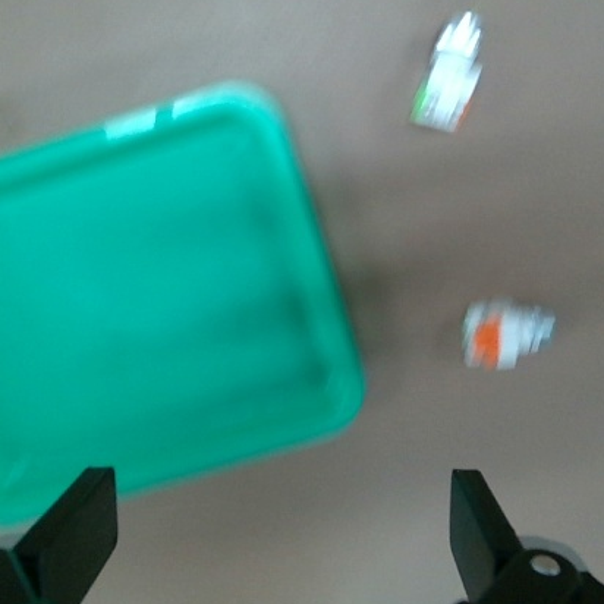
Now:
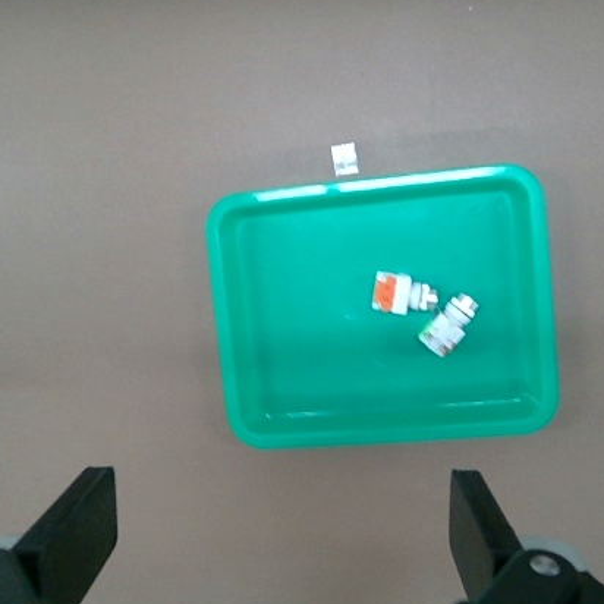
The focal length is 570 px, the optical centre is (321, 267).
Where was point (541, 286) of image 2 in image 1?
[309, 248]
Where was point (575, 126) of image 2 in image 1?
[313, 11]
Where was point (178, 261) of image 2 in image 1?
out of view
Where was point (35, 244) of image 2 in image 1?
out of view
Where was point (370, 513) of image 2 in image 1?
[185, 540]
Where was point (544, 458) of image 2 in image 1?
[369, 437]
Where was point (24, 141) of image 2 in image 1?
out of view
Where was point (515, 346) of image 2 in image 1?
[302, 322]
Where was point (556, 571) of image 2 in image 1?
on the gripper
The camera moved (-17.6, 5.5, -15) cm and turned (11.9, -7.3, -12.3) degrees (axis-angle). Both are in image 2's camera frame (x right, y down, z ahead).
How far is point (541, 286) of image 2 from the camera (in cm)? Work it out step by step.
Same point in image 1: (309, 248)
Lens distortion: small
Corrected for the turn = (309, 248) rotated by (-11.9, 7.3, 12.3) degrees = (373, 373)
Shift in x = 373 − 541 = -168 px
Pixels from centre = 373 − 321 = 52 px
Depth = (focal length × move right − pixels from centre × move ahead) ÷ shift = (570 × (-17.6) − 52 × (-15)) ÷ (-168) = (-10032 − (-780)) ÷ (-168) = -9252 ÷ (-168) = 55.1 cm
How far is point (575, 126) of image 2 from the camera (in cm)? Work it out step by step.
Same point in image 1: (313, 11)
Lens distortion: small
Corrected for the turn = (313, 11) rotated by (-11.9, 7.3, 12.3) degrees = (423, 152)
Shift in x = 423 − 575 = -152 px
Pixels from centre = 423 − 321 = 102 px
Depth = (focal length × move right − pixels from centre × move ahead) ÷ shift = (570 × (-17.6) − 102 × (-15)) ÷ (-152) = (-10032 − (-1530)) ÷ (-152) = -8502 ÷ (-152) = 55.9 cm
